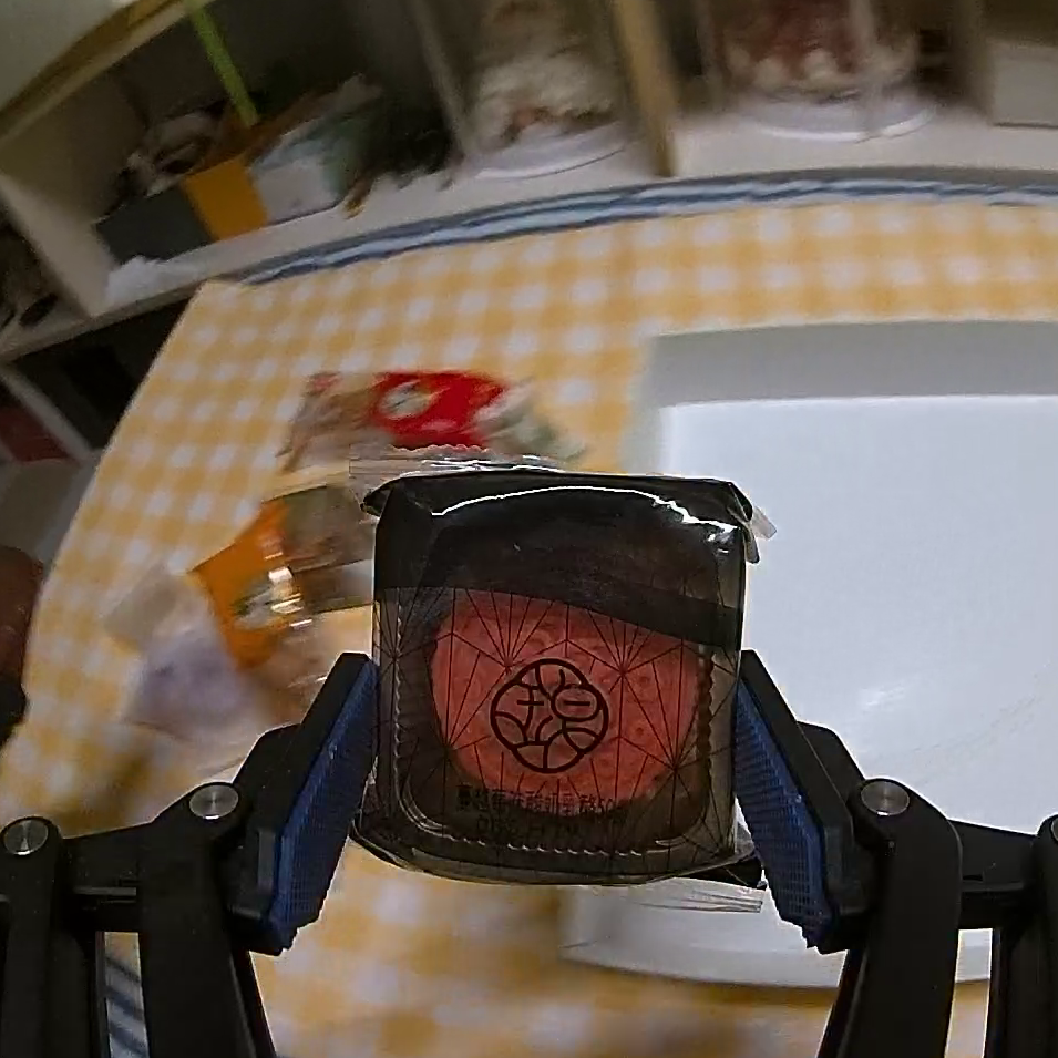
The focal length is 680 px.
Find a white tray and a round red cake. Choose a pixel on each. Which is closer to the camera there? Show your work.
White tray: at (1034, 584), depth ≈ 24.3 cm
Round red cake: at (566, 709), depth ≈ 9.4 cm
Compare the depths: 9.4 < 24.3
Answer: round red cake
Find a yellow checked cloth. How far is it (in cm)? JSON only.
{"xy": [431, 994], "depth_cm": 21.8}
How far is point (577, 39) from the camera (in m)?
0.459
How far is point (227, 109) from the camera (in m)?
0.603
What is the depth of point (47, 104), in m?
0.449
